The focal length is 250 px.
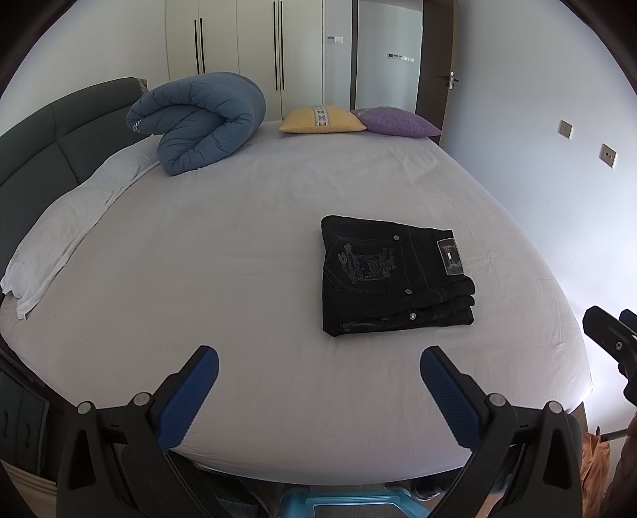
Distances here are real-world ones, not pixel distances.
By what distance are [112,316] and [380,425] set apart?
1.562 ft

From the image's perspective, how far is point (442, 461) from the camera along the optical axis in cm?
19.6

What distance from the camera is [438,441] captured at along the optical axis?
0.691 ft

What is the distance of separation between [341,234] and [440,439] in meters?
0.357

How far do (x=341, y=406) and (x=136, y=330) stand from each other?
13.31 inches

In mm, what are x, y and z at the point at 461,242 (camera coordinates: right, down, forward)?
(300, -73, 443)

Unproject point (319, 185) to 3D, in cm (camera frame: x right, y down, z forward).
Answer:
(0.8, -24.3, 61.3)

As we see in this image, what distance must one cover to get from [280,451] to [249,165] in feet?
2.595

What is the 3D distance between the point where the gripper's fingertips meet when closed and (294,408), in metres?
0.170

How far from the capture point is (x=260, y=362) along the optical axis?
29.2 centimetres

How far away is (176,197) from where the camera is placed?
0.628 m

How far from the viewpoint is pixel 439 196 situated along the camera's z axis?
0.578m

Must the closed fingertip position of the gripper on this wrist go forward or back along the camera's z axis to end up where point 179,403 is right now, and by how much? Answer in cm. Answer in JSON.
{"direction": "back", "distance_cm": 5.3}

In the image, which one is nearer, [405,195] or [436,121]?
[405,195]

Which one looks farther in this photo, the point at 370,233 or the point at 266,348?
the point at 370,233

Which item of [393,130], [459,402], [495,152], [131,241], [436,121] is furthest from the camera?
[436,121]

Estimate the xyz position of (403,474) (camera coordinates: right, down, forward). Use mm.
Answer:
(97, 220, 195)

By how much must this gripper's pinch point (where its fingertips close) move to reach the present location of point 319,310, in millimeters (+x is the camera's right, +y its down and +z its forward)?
(5, 11, 217)

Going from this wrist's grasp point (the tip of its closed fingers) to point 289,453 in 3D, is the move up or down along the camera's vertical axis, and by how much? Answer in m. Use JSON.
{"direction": "down", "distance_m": 0.156}

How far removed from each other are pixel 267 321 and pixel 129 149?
4.395ft

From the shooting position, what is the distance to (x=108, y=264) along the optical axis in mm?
434

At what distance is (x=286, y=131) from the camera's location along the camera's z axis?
0.987m

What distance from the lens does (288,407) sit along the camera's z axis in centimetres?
25.4

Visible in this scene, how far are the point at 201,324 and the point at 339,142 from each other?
884mm

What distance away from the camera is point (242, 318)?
33.9cm

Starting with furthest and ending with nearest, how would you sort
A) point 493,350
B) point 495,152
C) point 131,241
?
point 495,152 → point 131,241 → point 493,350

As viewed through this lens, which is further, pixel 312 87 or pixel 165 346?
pixel 312 87
